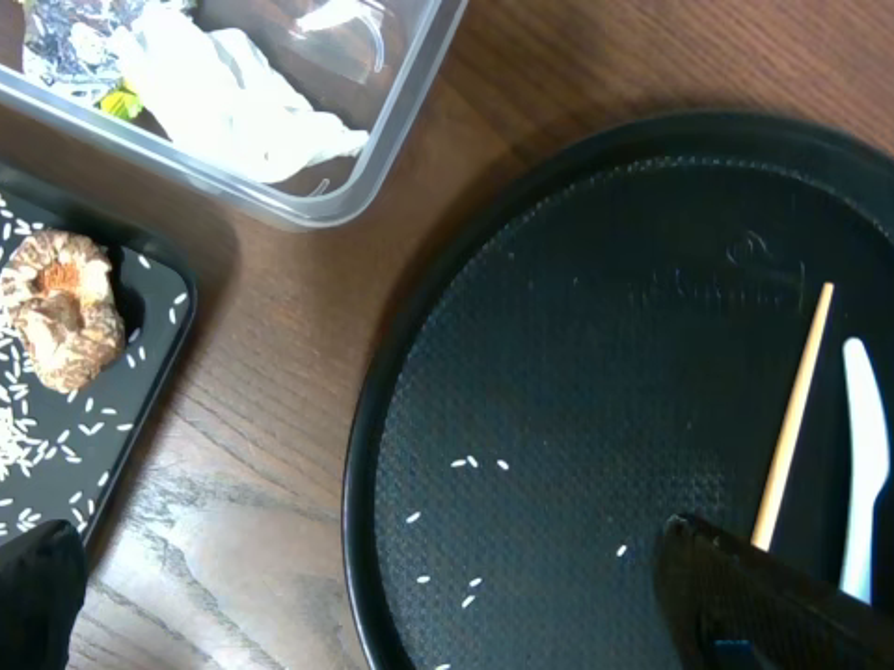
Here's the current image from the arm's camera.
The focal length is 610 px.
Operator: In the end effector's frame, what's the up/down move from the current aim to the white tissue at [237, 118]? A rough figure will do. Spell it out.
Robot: four centimetres up
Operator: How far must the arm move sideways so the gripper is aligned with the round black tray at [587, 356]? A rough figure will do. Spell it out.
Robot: ten centimetres right
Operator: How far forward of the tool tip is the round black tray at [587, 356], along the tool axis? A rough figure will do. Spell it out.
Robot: eighteen centimetres
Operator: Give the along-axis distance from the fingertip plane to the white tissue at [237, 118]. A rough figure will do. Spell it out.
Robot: nineteen centimetres
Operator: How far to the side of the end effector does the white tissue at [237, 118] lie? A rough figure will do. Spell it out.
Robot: five centimetres left
